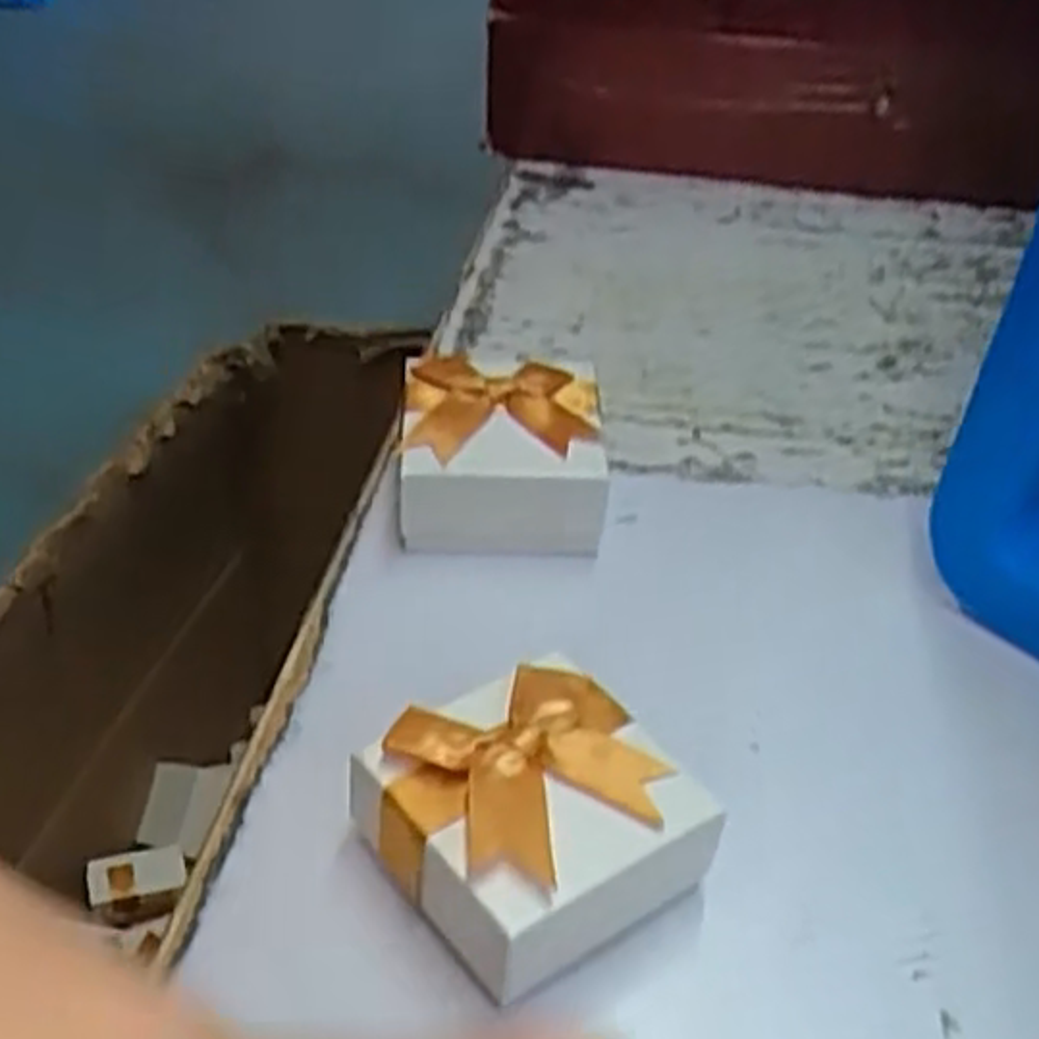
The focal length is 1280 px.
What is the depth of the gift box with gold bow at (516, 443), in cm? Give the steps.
Edge pixels: (398, 465), (608, 465)
True size ≈ 7.4 cm
Size in the image = 608 - 398 = 210 px
Depth = focal length × true size / size in the image = 1280 × 7.4 / 210 = 45.1 cm
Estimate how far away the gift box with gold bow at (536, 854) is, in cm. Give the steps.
Edge pixels: (410, 704), (611, 940)
True size ≈ 8.1 cm
Size in the image = √((611 - 410)² + (940 - 704)²) = 310 px
Depth = focal length × true size / size in the image = 1280 × 8.1 / 310 = 33.4 cm
